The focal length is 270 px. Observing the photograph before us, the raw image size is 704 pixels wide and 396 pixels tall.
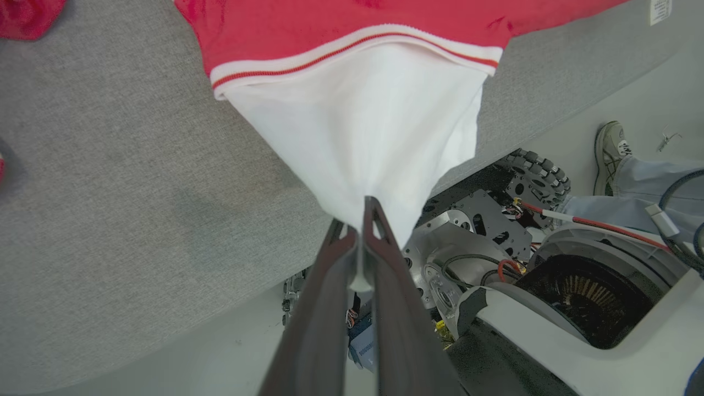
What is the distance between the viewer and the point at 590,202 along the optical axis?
695mm

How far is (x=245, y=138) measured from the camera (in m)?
0.20

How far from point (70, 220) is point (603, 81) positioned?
555 mm

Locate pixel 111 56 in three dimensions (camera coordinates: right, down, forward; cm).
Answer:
(-15.1, -8.4, 16.2)

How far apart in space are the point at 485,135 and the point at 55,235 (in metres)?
0.37

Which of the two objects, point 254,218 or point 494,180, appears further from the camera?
point 494,180

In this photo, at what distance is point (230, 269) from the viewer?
217mm

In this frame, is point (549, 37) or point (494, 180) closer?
point (549, 37)

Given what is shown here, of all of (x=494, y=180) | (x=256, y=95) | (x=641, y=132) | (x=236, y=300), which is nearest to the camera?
(x=256, y=95)

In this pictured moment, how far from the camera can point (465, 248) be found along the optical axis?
1.425ft

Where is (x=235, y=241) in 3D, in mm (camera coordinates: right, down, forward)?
(-93, 42, 213)

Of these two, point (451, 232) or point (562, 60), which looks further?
point (451, 232)

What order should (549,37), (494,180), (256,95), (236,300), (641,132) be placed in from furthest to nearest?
(641,132)
(494,180)
(549,37)
(236,300)
(256,95)

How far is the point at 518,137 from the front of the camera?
0.973 ft

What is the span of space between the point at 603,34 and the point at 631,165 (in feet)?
2.41

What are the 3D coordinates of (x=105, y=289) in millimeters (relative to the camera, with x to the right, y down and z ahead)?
(-183, 75, 192)

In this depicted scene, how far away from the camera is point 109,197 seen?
0.584ft

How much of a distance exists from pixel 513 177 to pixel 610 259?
303 mm

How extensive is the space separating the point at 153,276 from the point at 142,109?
0.404 ft

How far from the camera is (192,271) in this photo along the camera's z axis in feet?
0.68

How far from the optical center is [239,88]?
155 millimetres

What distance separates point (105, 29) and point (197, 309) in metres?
0.21

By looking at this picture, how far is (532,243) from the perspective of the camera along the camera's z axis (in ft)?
2.05
